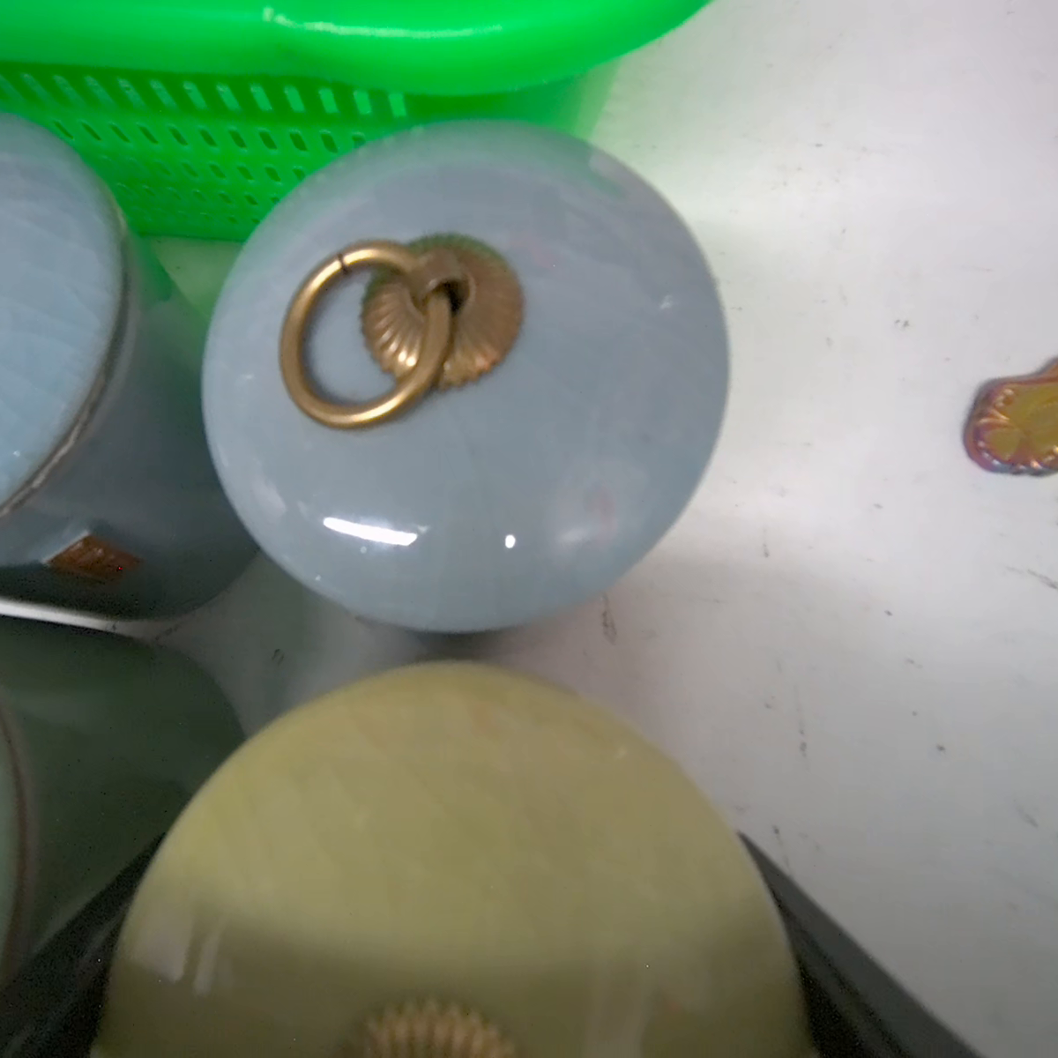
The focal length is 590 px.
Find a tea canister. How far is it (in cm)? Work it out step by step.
Location: (458, 823)
Edges: (152, 860), (753, 860)
Apparent size = 753 - 152 = 601 px
True size: about 6.8 cm
Depth = focal length * true size / apparent size = 590 * 6.8 / 601 = 6.7 cm
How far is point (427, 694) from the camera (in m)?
0.07
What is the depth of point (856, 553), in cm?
16.0
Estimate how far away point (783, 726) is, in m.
0.15
